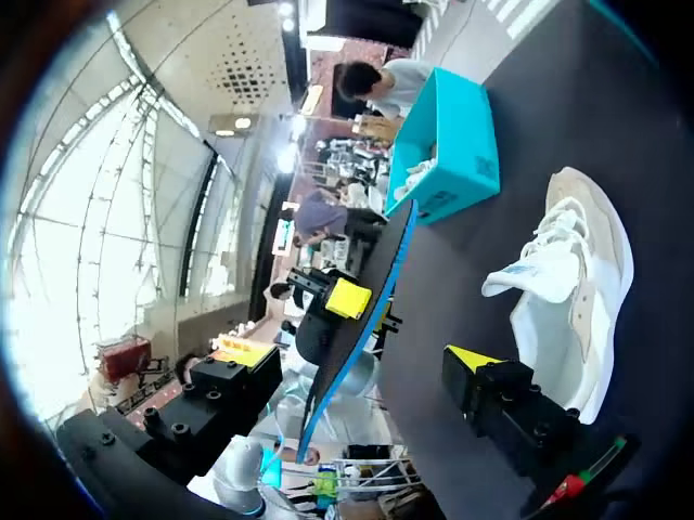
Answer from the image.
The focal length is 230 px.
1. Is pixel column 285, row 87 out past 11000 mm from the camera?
no
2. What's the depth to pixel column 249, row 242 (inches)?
251.1 in
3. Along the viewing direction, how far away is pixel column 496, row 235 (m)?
0.365 m
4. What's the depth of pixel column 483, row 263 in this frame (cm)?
39.6 cm
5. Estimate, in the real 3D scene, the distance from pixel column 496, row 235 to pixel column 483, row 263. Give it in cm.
6.1 cm
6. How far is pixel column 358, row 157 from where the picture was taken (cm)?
442.8 cm
